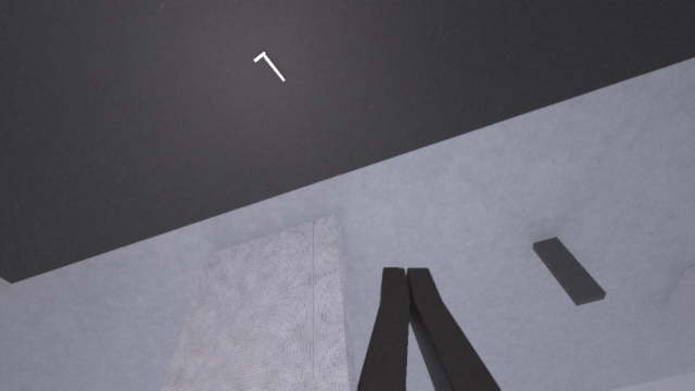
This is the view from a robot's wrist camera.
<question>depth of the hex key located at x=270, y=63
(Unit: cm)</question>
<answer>32.7 centimetres</answer>
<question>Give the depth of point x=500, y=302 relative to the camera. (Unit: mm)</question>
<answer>1927 millimetres</answer>
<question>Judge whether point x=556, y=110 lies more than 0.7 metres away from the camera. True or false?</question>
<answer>true</answer>
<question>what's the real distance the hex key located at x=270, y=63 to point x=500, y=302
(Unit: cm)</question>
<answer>207.1 centimetres</answer>
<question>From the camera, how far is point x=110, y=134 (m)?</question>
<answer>0.361 metres</answer>
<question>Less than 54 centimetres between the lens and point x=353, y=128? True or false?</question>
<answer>true</answer>
